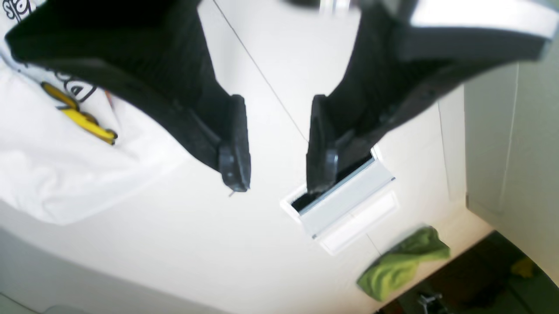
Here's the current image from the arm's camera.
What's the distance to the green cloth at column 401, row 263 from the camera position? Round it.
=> 26 in
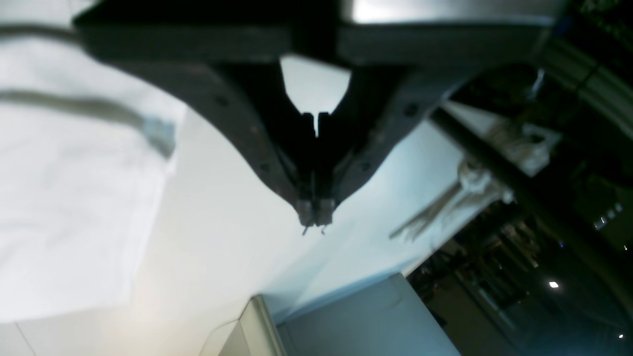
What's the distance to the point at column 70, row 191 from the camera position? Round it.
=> 8 in
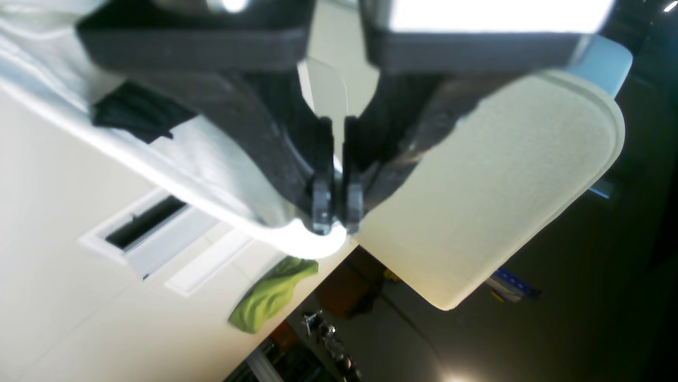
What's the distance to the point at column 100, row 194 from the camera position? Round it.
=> 14 in
